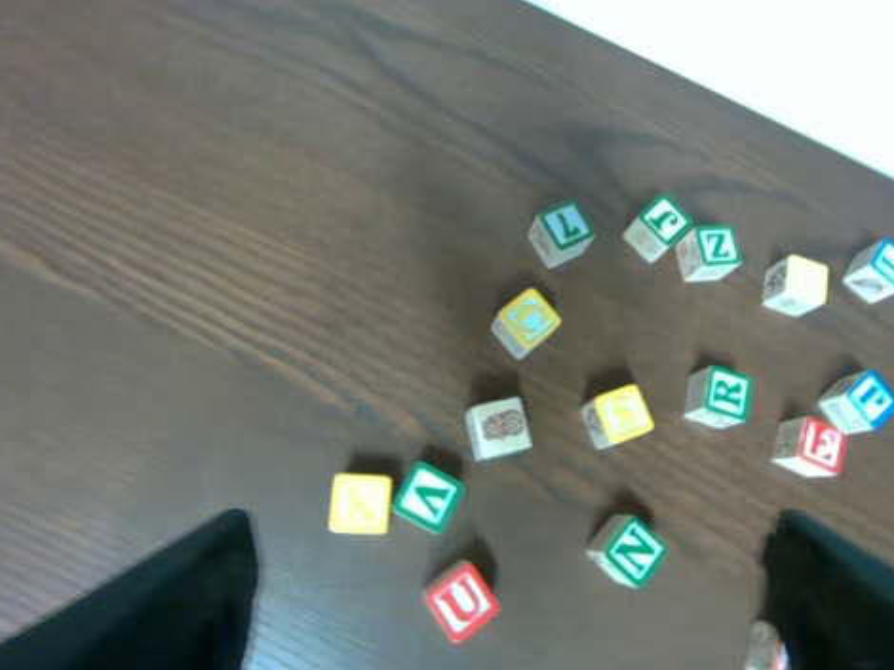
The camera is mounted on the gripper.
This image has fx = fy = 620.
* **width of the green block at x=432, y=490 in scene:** 3 cm
